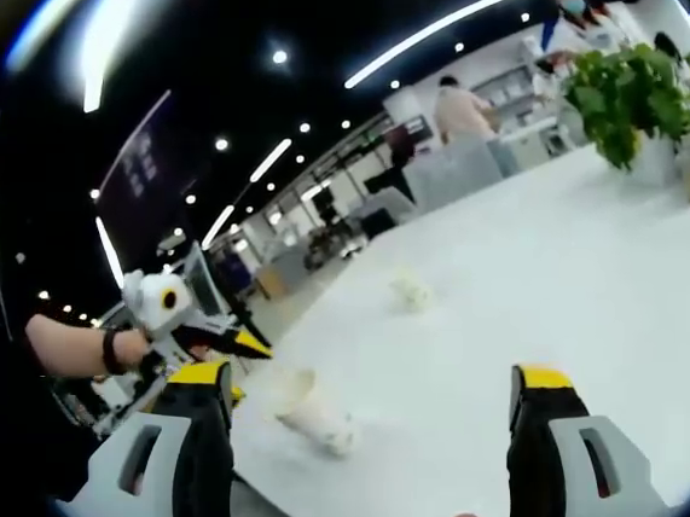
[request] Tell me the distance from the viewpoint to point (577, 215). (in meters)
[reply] That's 0.364 m.
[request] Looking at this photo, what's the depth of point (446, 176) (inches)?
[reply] I'd say 42.8 in.
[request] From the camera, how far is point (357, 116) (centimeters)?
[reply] Depth: 507.2 cm.
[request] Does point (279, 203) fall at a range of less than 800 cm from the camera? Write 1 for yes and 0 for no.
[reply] 1
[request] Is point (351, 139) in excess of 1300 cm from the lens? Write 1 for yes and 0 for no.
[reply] 0
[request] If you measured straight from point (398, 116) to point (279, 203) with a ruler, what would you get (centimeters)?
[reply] It's about 325.3 cm.
